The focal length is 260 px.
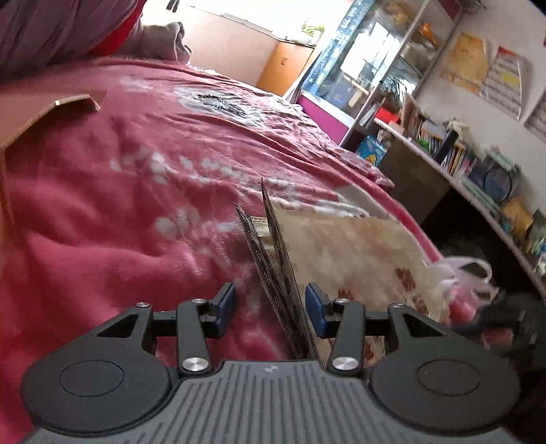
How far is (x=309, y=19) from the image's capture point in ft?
7.746

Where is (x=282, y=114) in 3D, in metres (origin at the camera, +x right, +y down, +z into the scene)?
(0.033, -0.305, 0.646)

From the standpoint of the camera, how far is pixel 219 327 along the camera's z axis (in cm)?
9.9

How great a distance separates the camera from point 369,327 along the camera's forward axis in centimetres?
9.4

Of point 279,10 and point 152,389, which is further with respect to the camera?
point 279,10

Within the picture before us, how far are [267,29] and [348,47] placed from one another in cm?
163.3

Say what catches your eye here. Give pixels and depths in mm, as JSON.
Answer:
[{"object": "shopping bag", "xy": [358, 249], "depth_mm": 244}, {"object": "pink blanket", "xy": [119, 205], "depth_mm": 160}]

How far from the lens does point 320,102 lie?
1.867 metres

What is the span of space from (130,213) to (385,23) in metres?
2.165

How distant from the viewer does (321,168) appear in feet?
1.260

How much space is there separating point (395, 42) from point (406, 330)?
6.485 ft

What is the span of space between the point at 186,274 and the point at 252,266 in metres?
0.051

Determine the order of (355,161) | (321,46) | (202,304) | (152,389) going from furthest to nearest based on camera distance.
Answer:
(321,46), (355,161), (202,304), (152,389)

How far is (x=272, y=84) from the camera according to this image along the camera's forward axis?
9.168ft

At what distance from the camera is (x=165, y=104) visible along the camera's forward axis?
351mm

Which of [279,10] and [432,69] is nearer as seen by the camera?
[432,69]

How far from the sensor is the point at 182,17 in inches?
83.51

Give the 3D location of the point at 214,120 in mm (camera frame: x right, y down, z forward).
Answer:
(-87, -166, 367)
